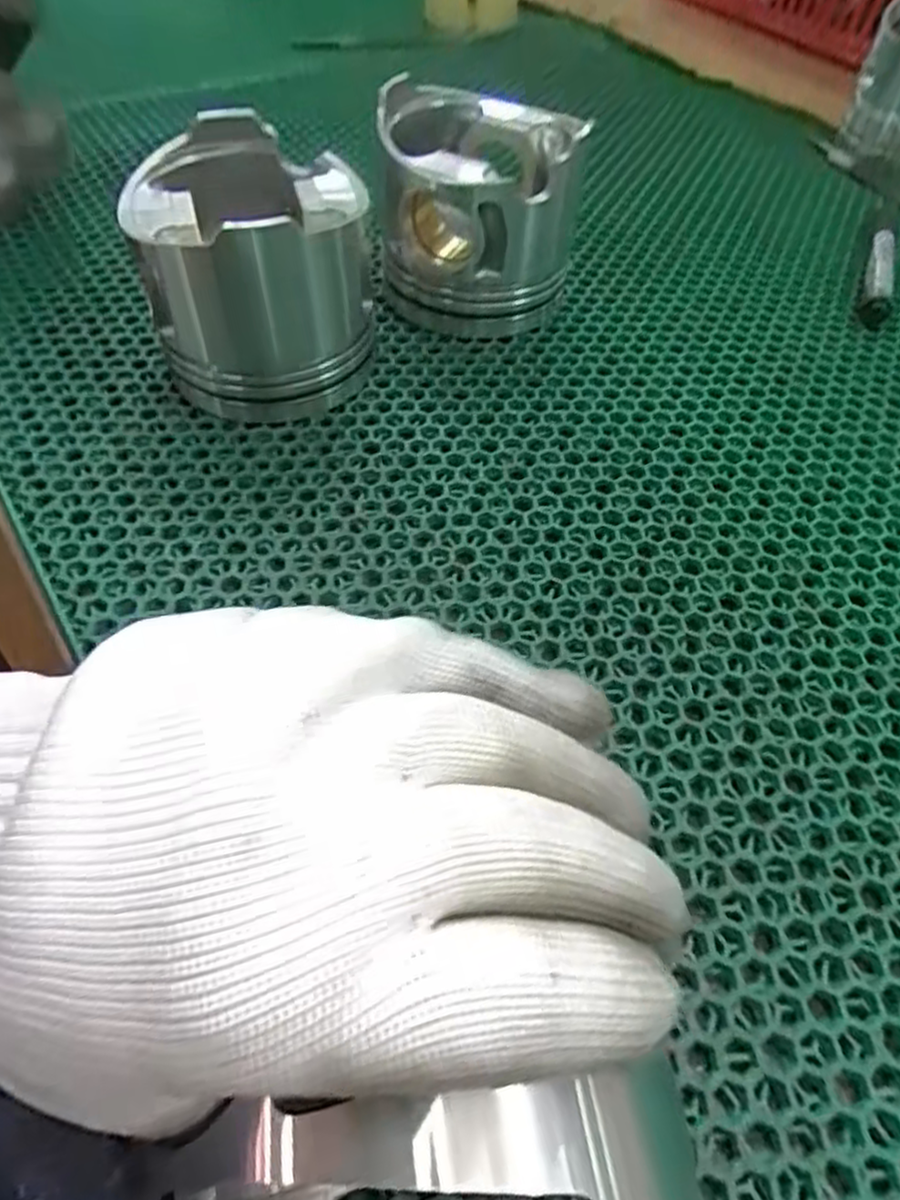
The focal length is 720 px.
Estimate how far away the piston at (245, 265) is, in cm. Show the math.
Edges: (249, 107), (249, 424)
Actual size across the line of sight ≈ 16.0 cm
Size in the image = 424 - 107 = 317 px
Distance from the camera = focal length × actual size / size in the image = 720 × 16.0 / 317 = 36.3 cm
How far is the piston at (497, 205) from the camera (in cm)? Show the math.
Edges: (484, 94), (484, 338)
Actual size across the line of sight ≈ 14.1 cm
Size in the image = 338 - 94 = 244 px
Distance from the camera = focal length × actual size / size in the image = 720 × 14.1 / 244 = 41.6 cm
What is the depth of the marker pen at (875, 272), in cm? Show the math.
Edges: (888, 229), (868, 328)
Actual size across the line of sight ≈ 6.5 cm
Size in the image = √((888 - 868)² + (328 - 229)²) = 101 px
Distance from the camera = focal length × actual size / size in the image = 720 × 6.5 / 101 = 46.3 cm
